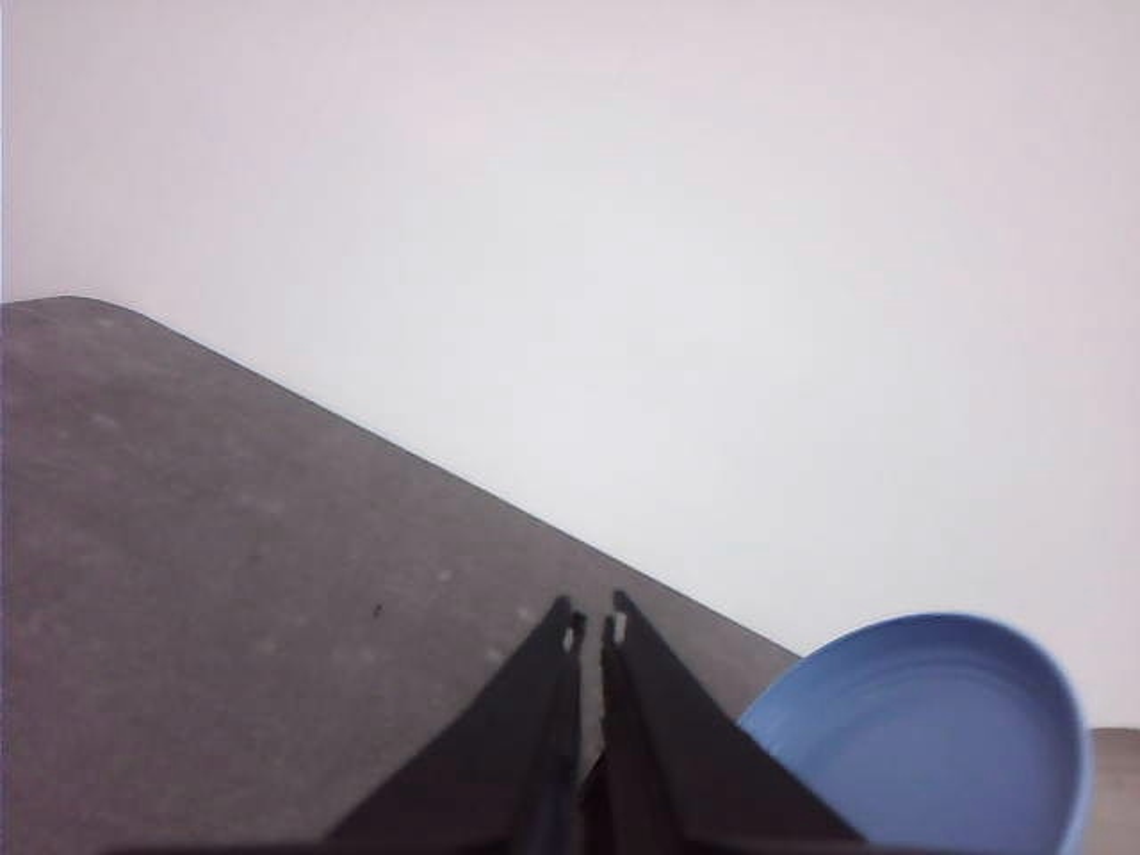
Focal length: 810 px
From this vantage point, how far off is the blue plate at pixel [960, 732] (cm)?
38.2cm.

